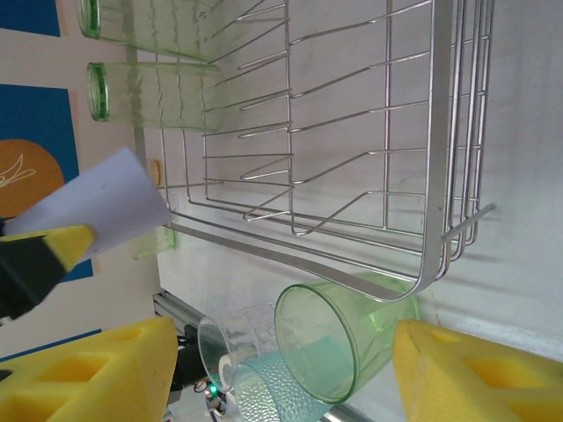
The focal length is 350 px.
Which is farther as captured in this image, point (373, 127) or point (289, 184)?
point (289, 184)

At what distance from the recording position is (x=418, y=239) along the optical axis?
263mm

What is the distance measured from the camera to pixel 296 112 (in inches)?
13.94

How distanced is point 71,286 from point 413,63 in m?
0.793

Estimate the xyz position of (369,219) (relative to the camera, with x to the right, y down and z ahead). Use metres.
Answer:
(0.077, 0.007, 0.298)

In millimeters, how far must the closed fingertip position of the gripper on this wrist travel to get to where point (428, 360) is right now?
37

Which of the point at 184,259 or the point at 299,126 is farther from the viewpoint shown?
the point at 184,259

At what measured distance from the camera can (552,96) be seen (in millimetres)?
188

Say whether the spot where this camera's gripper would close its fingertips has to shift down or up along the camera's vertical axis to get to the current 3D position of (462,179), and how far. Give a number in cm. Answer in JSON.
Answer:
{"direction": "up", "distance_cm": 5.5}

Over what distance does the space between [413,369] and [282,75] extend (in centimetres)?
33.7

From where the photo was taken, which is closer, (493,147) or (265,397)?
(493,147)

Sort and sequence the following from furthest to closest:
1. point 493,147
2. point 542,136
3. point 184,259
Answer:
point 184,259, point 493,147, point 542,136

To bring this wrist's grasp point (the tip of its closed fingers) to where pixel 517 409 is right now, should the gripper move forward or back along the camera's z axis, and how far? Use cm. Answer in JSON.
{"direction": "back", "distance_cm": 3.8}

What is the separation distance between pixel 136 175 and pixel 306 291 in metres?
0.195

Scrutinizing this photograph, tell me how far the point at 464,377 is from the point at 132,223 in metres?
0.320

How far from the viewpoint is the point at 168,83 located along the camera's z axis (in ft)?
1.253

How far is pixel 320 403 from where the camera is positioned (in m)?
0.303

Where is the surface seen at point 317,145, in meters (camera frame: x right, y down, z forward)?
(0.036, -0.064, 0.336)

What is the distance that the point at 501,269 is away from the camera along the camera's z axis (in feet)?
0.718

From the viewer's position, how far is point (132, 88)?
1.190 ft

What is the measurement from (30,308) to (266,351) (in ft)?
0.744

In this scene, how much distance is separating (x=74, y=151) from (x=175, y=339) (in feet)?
2.603

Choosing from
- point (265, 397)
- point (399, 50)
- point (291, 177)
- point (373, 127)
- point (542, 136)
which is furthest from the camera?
point (291, 177)

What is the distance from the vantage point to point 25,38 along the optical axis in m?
0.693

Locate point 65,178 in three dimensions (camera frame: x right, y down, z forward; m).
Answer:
(-0.462, -0.071, 0.739)

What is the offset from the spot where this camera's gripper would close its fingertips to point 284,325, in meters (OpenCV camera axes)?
(0.002, 0.057, 0.178)

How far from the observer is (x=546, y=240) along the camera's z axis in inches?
7.79
